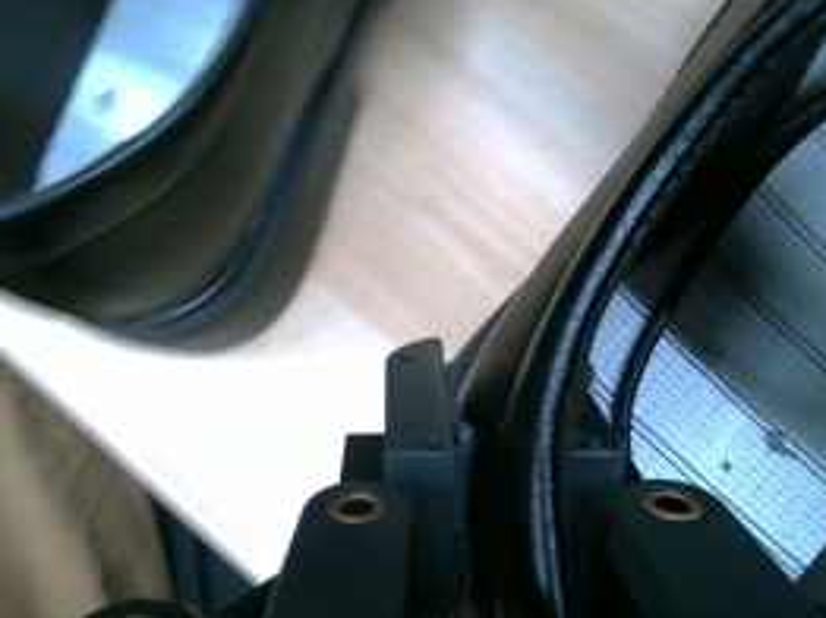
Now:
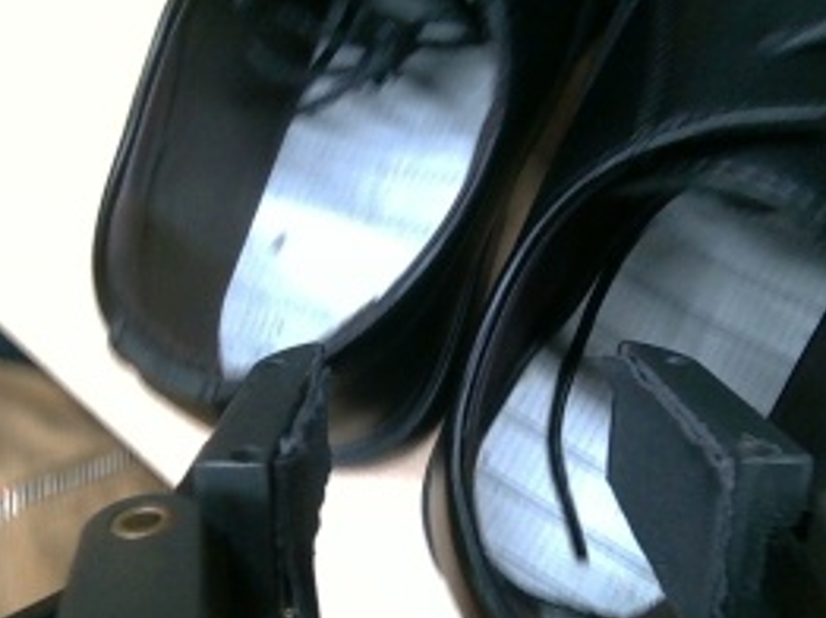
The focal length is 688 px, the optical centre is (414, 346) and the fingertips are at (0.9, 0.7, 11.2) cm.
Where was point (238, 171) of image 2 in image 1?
[56, 16]
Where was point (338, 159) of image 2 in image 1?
[180, 16]
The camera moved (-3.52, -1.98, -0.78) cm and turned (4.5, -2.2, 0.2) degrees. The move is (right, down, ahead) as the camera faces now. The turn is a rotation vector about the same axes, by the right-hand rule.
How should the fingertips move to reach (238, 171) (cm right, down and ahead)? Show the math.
Same point in image 1: (56, 16)
Lens distortion: small
With the camera's turn undone = (56, 16) rotated by (-4.5, 2.2, -0.2) degrees = (99, 87)
Shift in x = 99 - 238 = -139 px
Pixels from centre = 99 - 414 = -315 px
Depth = (focal length * move right - pixels from centre * move ahead) / shift = (688 * (-3.52) - (-315) * (-0.78)) / (-139) = (-2421.76 - 245.7) / (-139) = -2667.46 / (-139) = 19.2 cm
Right of the camera = (x - centre x) * depth / focal length = (238 - 414) * 19.2 / 688 = -4.9 cm
Down from the camera = (y - centre y) * depth / focal length = (171 - 346) * 19.2 / 688 = -4.9 cm
Offset = (right, down, depth) - fingertips = (-4.9, -4.9, 19.2) - (0.9, 0.7, 11.2) = (-5.8, -5.6, 8.0) cm
Would the fingertips close on that exact spot? no
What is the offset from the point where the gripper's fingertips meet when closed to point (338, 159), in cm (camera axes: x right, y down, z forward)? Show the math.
Same point in image 1: (180, 16)
Lens distortion: small
With the camera's turn undone = (180, 16) rotated by (-4.5, 2.2, -0.2) degrees = (215, 84)
Shift in x = 215 - 338 = -123 px
Pixels from centre = 215 - 414 = -199 px
Depth = (focal length * move right - pixels from centre * move ahead) / shift = (688 * (-3.52) - (-199) * (-0.78)) / (-123) = (-2421.76 - 155.22) / (-123) = -2576.98 / (-123) = 21.0 cm
Right of the camera = (x - centre x) * depth / focal length = (338 - 414) * 21.0 / 688 = -2.3 cm
Down from the camera = (y - centre y) * depth / focal length = (159 - 346) * 21.0 / 688 = -5.7 cm
Offset = (right, down, depth) - fingertips = (-2.3, -5.7, 21.0) - (0.9, 0.7, 11.2) = (-3.2, -6.4, 9.8) cm
Would the fingertips close on that exact spot? no
